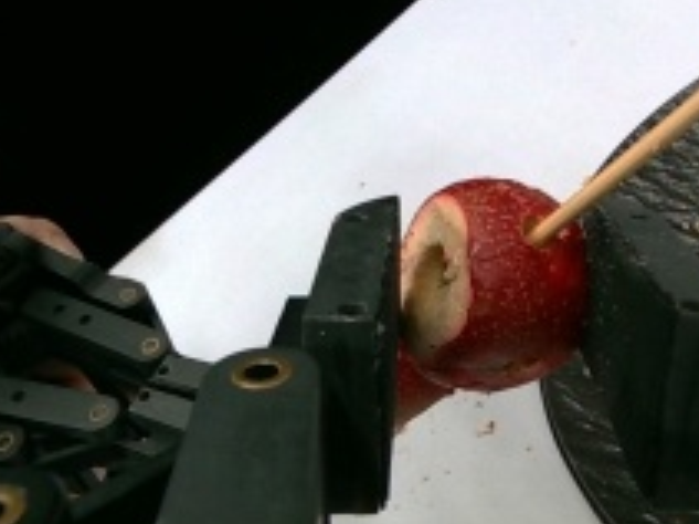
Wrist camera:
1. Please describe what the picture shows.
The picture shows a dark mechanical gripper with its jaws on either side of a round red fruit that has a pale exposed patch, above a white surface.
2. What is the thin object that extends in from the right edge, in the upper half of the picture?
It is a thin, light brown stick that appears to be made of wood.
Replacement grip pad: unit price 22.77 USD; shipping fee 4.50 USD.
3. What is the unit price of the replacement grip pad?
The unit price of the replacement grip pad is 22.77 USD.
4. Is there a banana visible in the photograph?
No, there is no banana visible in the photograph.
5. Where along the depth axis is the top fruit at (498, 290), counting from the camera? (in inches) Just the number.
3.6
